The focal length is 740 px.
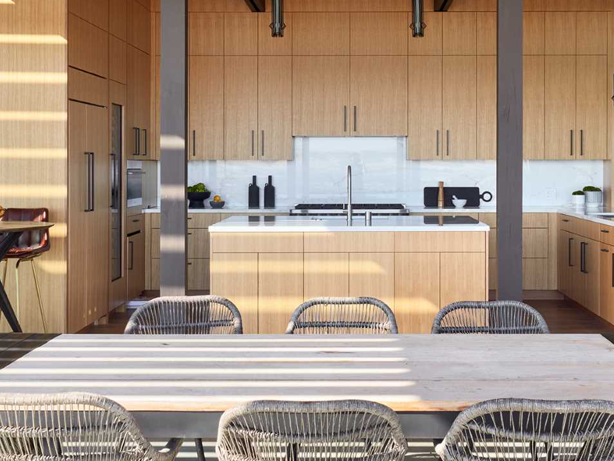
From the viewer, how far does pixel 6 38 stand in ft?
17.6

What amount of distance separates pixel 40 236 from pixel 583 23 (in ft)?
18.0

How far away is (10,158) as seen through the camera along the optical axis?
215 inches

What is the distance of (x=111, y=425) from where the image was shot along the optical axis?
2.05 metres

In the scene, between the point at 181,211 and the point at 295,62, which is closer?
the point at 181,211

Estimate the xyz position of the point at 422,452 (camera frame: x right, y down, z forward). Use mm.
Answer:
(552, 1050, 3616)

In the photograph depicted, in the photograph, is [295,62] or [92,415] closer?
[92,415]

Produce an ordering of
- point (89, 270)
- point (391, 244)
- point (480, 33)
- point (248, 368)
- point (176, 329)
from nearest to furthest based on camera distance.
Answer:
point (248, 368) → point (176, 329) → point (391, 244) → point (89, 270) → point (480, 33)

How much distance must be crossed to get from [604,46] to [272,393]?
6394mm

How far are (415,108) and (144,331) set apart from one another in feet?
16.2

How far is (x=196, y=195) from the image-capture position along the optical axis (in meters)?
7.61

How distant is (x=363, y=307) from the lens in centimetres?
393

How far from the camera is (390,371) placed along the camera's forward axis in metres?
2.39

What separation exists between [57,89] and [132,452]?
12.9 ft

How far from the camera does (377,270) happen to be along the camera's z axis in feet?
16.0

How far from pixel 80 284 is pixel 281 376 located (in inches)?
152

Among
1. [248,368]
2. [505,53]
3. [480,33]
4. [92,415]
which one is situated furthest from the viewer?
[480,33]

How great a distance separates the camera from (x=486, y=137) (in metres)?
7.44

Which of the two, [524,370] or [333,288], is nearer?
[524,370]

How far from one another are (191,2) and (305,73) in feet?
4.47

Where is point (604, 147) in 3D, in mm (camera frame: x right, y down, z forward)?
(3030, -847, 7414)

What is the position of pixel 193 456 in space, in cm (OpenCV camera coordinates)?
(-53, 105, 360)

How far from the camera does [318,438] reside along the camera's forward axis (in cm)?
196
